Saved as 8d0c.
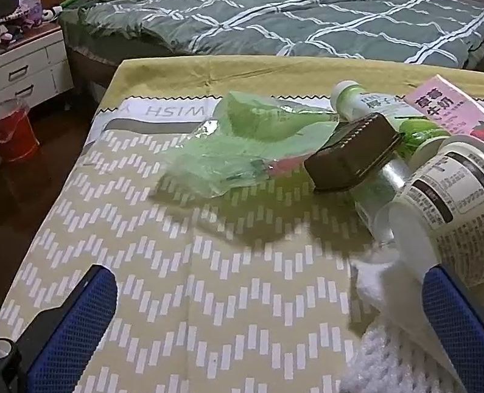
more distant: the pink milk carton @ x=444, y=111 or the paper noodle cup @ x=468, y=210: the pink milk carton
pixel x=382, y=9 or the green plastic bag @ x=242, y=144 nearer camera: the green plastic bag @ x=242, y=144
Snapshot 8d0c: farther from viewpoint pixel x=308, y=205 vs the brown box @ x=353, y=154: pixel x=308, y=205
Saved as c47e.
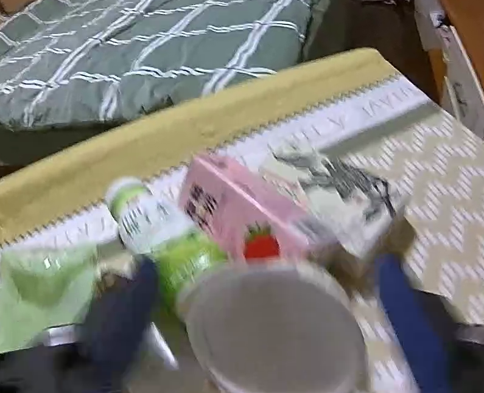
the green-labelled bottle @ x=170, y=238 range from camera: 0.24 metres
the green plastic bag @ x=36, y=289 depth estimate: 0.28 metres
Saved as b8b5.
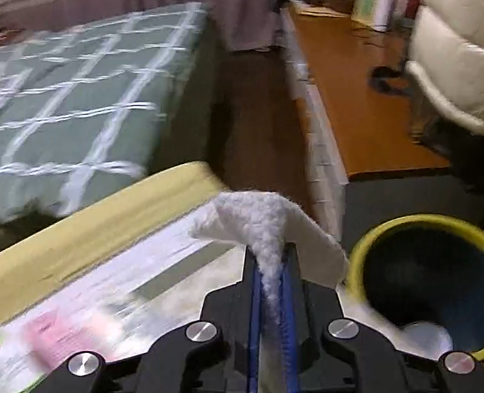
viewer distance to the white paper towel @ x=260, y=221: 0.12 metres
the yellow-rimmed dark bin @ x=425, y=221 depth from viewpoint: 0.49 metres
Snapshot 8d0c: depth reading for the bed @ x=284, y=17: 1.24 metres
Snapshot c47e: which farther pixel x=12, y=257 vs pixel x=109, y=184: pixel x=109, y=184
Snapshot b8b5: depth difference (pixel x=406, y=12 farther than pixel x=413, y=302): 0.09 metres
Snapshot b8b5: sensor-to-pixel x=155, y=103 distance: 1.09 metres
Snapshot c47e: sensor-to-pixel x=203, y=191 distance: 0.26 metres
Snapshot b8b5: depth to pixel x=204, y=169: 0.50 metres
